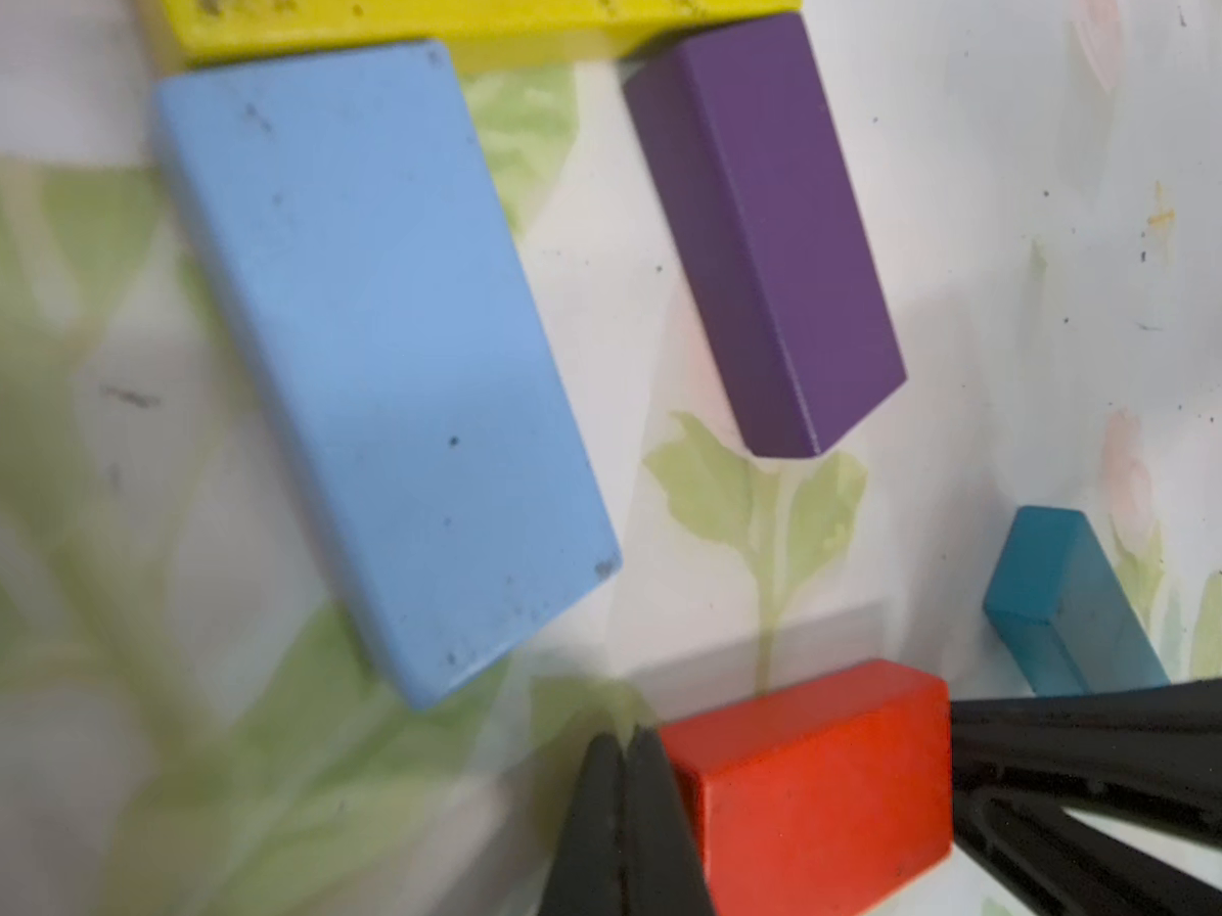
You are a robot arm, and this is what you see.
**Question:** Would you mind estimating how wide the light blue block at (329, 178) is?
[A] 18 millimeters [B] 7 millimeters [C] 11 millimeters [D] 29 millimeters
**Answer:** D

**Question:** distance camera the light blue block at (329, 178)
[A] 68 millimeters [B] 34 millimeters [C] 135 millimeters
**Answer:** A

